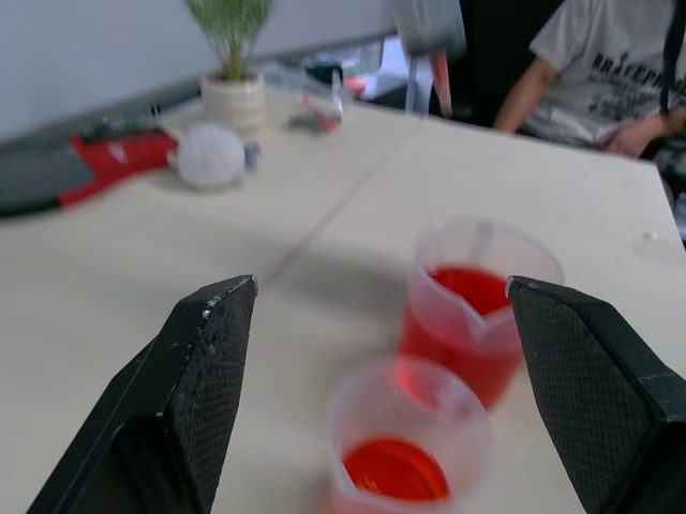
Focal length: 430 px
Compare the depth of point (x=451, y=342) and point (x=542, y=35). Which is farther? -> Point (x=542, y=35).
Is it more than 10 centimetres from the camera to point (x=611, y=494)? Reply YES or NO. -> NO.
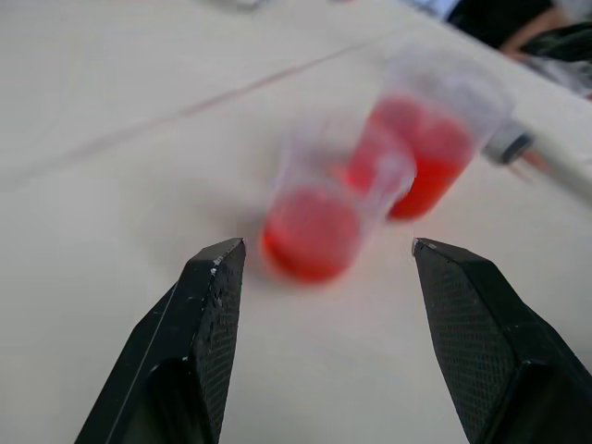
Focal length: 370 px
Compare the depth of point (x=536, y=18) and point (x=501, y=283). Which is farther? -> Point (x=536, y=18).
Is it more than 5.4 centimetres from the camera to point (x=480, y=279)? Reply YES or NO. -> YES.
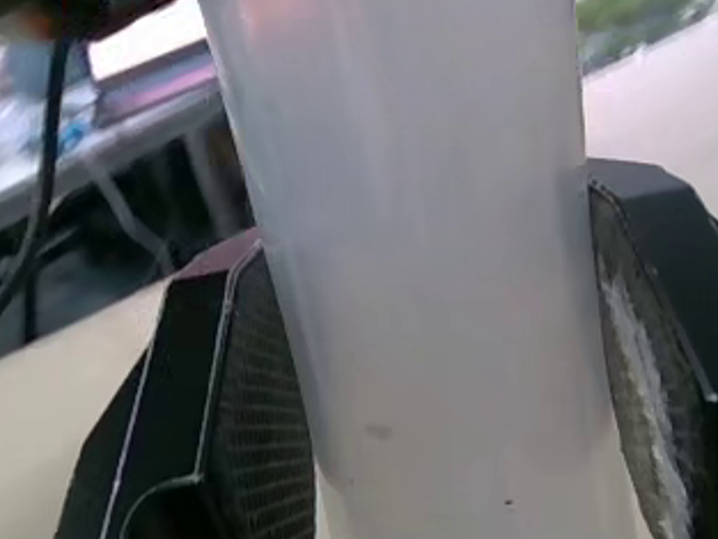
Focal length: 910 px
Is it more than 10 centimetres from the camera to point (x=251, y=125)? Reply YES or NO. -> NO.
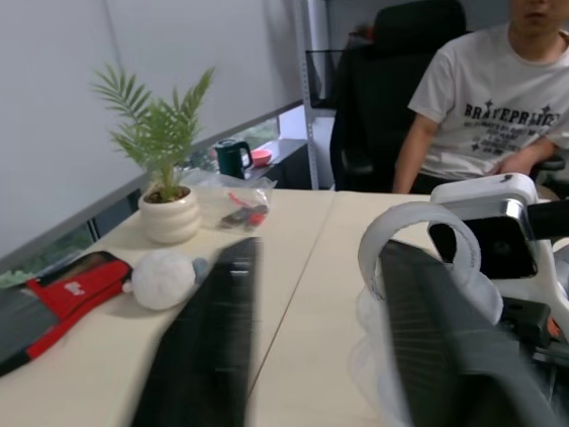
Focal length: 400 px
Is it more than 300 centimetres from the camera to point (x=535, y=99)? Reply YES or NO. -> NO.
